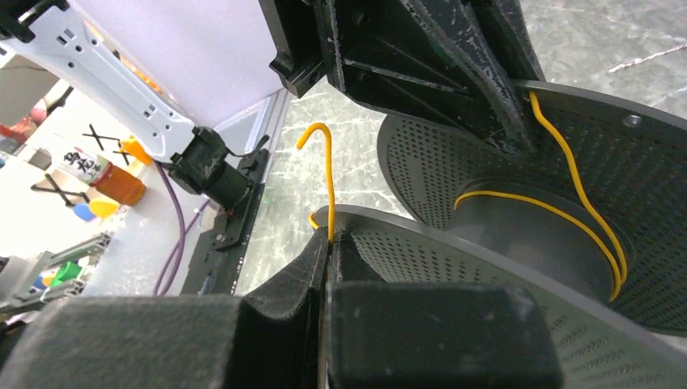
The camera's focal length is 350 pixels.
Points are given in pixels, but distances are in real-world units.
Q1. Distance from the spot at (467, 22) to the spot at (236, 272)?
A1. 46.9 centimetres

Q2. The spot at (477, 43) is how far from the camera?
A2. 10.5 centimetres

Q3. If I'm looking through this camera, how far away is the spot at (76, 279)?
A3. 76.3 centimetres

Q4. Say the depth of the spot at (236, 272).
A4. 49.7 centimetres

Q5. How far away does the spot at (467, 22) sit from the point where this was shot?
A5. 10.2 centimetres

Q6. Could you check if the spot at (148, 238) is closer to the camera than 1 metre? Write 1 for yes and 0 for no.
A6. 1

